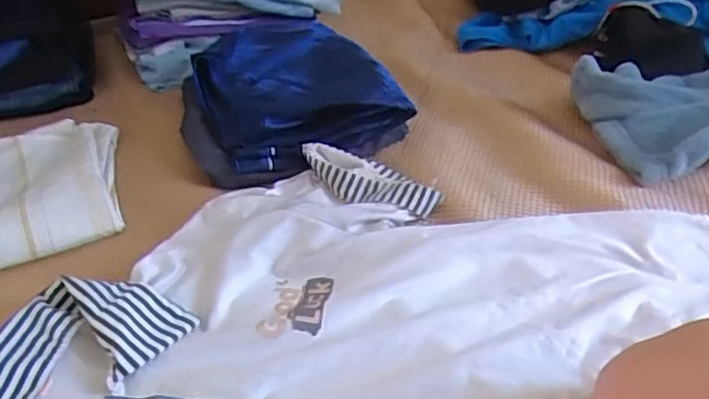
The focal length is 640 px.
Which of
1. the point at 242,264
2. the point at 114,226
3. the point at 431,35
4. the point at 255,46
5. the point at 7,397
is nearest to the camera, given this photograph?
the point at 7,397

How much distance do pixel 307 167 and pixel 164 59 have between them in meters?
0.344

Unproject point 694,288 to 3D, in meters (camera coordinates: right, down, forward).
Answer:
(0.297, 0.078, 0.556)

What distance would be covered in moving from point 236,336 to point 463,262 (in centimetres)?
21.3

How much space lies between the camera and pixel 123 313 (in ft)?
1.732

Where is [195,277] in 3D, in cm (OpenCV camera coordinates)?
(-14.5, 7.1, 57.6)

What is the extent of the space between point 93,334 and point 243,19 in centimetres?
55.3

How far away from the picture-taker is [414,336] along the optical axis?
20.68 inches

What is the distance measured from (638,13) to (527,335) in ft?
1.788

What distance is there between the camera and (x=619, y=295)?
55.0 centimetres

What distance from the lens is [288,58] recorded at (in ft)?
2.668

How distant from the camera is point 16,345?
19.96 inches

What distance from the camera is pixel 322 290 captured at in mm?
572

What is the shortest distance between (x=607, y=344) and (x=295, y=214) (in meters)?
0.296

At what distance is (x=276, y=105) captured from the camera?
2.420 ft

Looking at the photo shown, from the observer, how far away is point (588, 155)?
70.1cm

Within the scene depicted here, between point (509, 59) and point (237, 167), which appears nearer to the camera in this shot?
point (237, 167)

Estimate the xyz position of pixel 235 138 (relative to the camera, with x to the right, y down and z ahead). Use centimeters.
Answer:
(-13.4, -6.9, 71.8)

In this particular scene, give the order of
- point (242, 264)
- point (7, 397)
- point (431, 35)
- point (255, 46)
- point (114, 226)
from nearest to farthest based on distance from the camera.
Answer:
1. point (7, 397)
2. point (242, 264)
3. point (114, 226)
4. point (255, 46)
5. point (431, 35)

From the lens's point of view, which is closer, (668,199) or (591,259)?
(591,259)

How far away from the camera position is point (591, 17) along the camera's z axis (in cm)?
89.7

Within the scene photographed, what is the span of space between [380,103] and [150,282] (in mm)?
323
